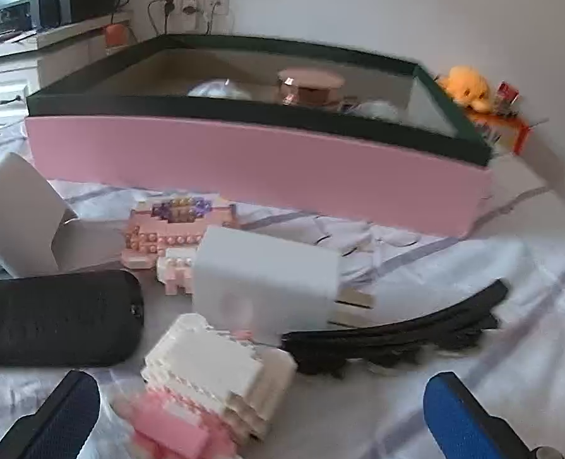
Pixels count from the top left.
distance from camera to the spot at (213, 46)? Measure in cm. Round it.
Close to 38 cm.

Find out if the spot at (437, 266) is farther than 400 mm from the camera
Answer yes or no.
no

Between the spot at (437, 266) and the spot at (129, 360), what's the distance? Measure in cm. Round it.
About 15 cm, straight-line.

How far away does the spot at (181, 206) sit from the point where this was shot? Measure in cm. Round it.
Roughly 17 cm from the viewpoint.

